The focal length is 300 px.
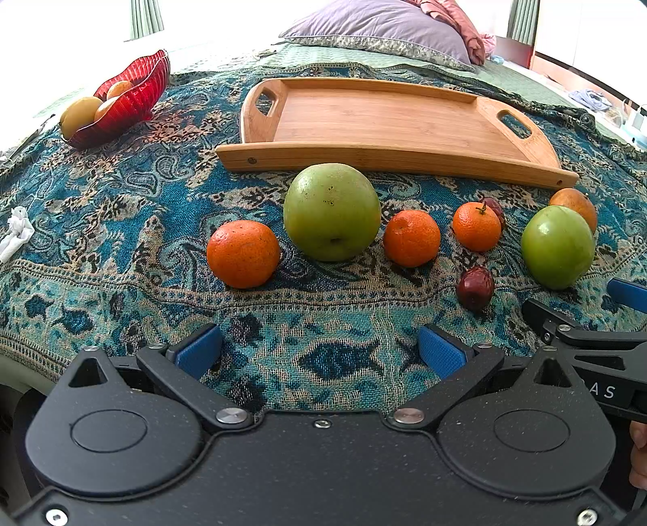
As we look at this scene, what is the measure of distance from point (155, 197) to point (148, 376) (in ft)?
0.643

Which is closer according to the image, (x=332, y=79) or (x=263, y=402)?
(x=263, y=402)

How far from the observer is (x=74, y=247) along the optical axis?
187 mm

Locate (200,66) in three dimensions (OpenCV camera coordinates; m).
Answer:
(-0.352, -0.547, 0.703)

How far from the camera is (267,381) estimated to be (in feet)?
0.419

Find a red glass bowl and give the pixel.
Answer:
[130,100]

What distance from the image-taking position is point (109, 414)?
4.9 cm

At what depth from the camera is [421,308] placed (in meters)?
0.155

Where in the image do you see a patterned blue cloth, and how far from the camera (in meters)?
(121, 250), 0.178 meters

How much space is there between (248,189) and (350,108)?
0.658ft

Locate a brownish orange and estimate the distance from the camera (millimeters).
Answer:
[576,204], 179 millimeters

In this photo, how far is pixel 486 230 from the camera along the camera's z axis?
175 mm

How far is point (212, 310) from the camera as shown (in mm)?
156

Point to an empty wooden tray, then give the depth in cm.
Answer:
(388, 121), 32.2 cm

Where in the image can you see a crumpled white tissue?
(16, 232)

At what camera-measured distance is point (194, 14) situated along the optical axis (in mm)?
1183

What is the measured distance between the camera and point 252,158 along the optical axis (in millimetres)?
241

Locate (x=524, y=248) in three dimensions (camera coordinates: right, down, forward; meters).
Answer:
(0.137, -0.004, 0.170)

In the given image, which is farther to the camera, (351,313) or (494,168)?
(494,168)

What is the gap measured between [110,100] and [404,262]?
442mm

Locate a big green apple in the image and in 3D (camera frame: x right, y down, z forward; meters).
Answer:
(332,211), at (0.006, -0.022, 0.152)

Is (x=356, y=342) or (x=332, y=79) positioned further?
(x=332, y=79)

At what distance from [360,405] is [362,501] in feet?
0.288
